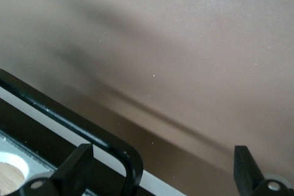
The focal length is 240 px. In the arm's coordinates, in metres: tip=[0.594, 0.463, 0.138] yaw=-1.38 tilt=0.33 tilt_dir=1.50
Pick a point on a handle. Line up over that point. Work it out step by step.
Handle: pixel (75, 130)
Going straight down, the gripper lands at: (207, 107)
Gap right in the image ≈ -0.066 m
Gap up in the image ≈ 0.012 m, ignoring height (the point only appears below the landing spot because of the viewpoint)
Image right, in the arm's axes = (cos(yaw), sin(yaw)) = (cos(-1.38), sin(-1.38)) = (0.190, -0.982)
Image up, in the arm's axes = (-sin(yaw), cos(yaw)) = (0.982, 0.190)
Move = gap right * image right + gap up * image up = -0.066 * (0.190, -0.982) + 0.012 * (0.982, 0.190) = (-0.001, 0.067) m
New position = tip + move = (0.594, 0.463) + (-0.001, 0.067) = (0.593, 0.530) m
Length of the move = sqrt((-0.001)^2 + 0.067^2) = 0.067 m
Lined up to begin with (within 0.02 m)? 0.067 >= 0.02, so no
